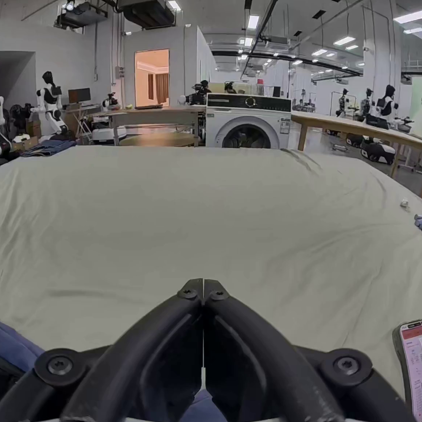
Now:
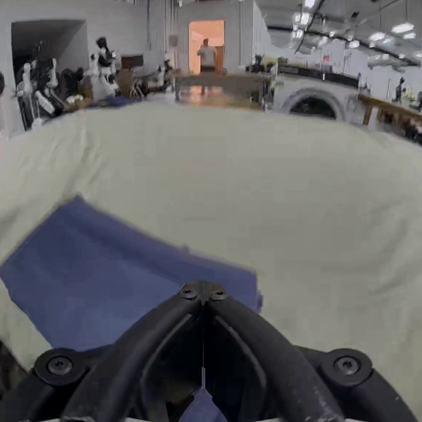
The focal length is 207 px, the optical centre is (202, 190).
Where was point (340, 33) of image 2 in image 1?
[284, 53]
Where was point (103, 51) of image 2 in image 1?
[49, 87]
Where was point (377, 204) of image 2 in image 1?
[274, 257]
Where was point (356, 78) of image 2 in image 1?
[289, 101]
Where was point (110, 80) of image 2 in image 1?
[56, 116]
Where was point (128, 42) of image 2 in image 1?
[76, 74]
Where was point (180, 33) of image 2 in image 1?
[126, 63]
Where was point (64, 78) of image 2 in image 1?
[12, 114]
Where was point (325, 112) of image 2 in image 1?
[259, 138]
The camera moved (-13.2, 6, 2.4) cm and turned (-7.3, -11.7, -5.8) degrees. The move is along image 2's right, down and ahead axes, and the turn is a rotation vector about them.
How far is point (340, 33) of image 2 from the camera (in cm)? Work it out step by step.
Same point in image 1: (284, 53)
Lens distortion: too large to triangulate
Depth by eye ~ 484.6 cm
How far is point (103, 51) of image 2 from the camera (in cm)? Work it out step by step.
Same point in image 1: (49, 87)
Lens distortion: too large to triangulate
Depth by eye ~ 287.9 cm
